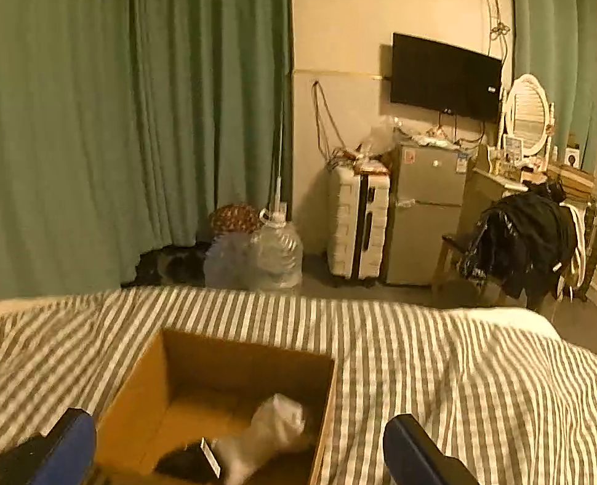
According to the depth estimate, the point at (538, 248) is 117.9 centimetres from the camera.
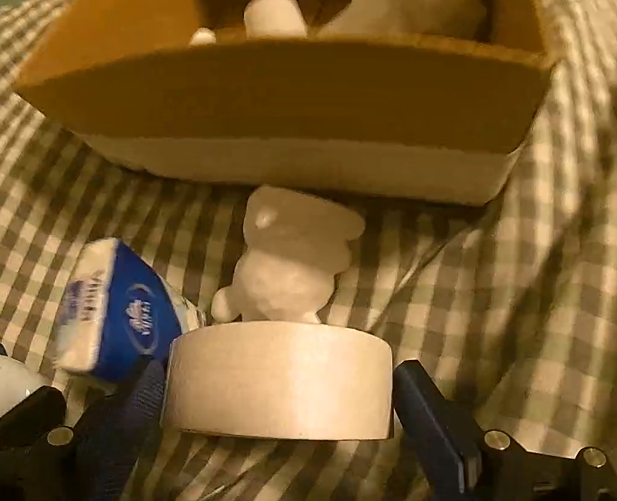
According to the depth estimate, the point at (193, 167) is 16.7 centimetres from the camera.
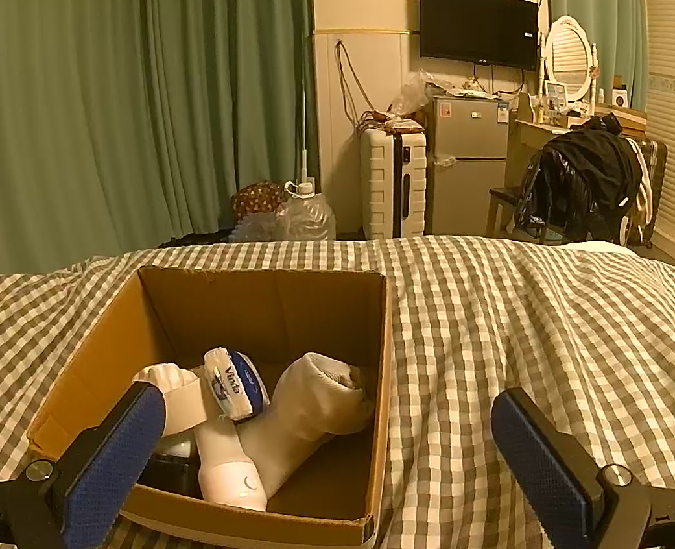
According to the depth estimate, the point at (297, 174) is 224.8 centimetres from the camera.
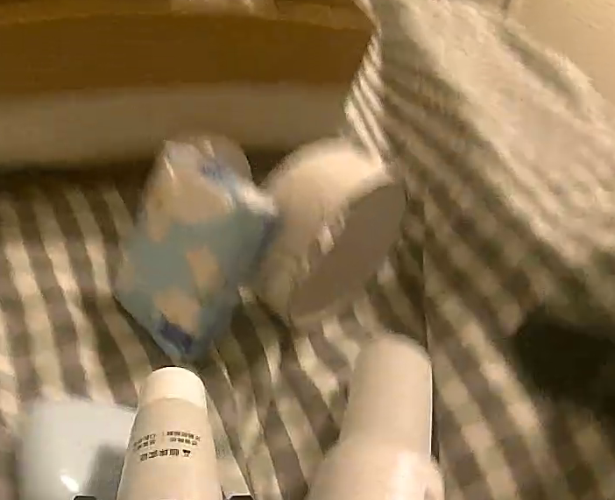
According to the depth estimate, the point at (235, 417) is 19.0 centimetres from the camera.
